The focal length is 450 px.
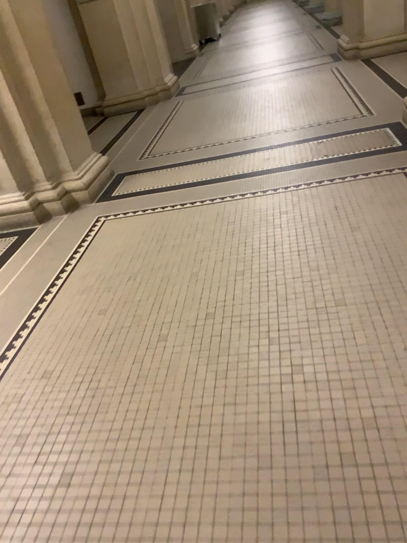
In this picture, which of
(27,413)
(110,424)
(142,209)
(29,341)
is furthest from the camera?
(142,209)

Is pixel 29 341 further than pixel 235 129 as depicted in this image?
No

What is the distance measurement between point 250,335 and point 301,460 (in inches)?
25.8

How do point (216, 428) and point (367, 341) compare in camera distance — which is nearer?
point (216, 428)

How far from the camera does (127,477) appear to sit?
1.52 metres

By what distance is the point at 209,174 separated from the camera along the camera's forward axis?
154 inches

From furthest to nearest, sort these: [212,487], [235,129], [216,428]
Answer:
[235,129] > [216,428] > [212,487]

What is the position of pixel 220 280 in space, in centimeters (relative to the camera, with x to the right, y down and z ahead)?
(10, 8, 244)

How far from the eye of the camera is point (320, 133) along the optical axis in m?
4.19

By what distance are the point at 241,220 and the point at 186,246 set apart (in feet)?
1.42

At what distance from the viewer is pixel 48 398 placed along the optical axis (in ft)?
6.36

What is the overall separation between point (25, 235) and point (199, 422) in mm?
2635

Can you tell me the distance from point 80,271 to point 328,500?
2062mm

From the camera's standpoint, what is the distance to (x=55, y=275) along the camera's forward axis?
2.92 metres

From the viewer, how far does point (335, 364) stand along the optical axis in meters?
1.74

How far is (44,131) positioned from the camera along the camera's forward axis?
3.68m

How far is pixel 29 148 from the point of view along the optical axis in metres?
3.67

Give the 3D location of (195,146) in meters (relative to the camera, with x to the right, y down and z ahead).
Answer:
(-0.08, -1.26, 4.71)

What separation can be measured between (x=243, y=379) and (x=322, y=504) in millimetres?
568

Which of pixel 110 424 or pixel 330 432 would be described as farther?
pixel 110 424

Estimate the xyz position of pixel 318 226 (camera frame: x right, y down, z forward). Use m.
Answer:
(0.70, -0.23, 2.70)

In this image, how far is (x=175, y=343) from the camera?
2.06 metres

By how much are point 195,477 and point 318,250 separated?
144 centimetres
